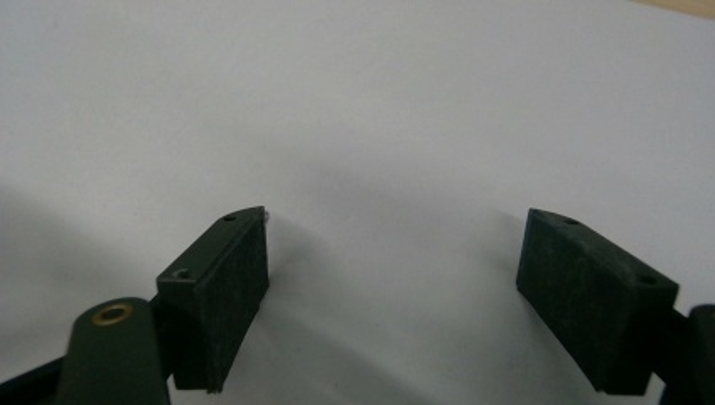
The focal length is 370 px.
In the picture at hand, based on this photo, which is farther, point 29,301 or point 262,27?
point 262,27

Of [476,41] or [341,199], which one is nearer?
[341,199]

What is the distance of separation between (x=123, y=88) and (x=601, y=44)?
19.7 cm

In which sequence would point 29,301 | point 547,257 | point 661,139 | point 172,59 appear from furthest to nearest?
point 172,59
point 661,139
point 29,301
point 547,257

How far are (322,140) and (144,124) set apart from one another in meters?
0.066

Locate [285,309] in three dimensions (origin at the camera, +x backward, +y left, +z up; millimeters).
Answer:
(-99, 19, -29)

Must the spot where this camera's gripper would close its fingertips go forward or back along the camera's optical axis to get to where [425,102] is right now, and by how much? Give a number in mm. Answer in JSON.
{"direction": "forward", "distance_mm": 26}

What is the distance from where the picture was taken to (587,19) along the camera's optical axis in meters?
0.163

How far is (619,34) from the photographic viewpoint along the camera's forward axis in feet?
0.518

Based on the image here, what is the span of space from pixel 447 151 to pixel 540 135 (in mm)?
35

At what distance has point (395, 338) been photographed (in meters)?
0.095

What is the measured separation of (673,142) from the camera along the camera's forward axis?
12.8 centimetres

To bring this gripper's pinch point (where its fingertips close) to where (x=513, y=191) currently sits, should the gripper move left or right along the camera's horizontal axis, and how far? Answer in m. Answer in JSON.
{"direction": "right", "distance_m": 0.042}

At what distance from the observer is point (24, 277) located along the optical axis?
10.4cm

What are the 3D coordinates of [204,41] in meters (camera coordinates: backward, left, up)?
(-0.156, 0.065, 0.069)

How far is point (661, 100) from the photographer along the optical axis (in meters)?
0.138

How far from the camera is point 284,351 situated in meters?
0.094

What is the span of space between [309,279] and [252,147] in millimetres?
52

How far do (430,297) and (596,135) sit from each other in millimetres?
87

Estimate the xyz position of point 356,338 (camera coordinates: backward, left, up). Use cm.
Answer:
(-9.5, 0.0, -3.5)

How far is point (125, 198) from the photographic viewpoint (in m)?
0.117

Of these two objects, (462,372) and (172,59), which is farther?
(172,59)

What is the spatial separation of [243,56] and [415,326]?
0.125m

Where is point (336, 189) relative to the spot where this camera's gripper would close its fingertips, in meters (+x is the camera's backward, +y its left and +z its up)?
(-0.006, 0.016, 0.011)

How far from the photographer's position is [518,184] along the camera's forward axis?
0.119m

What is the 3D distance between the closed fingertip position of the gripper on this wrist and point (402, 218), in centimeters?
0.5

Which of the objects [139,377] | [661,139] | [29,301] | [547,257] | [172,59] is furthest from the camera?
[172,59]
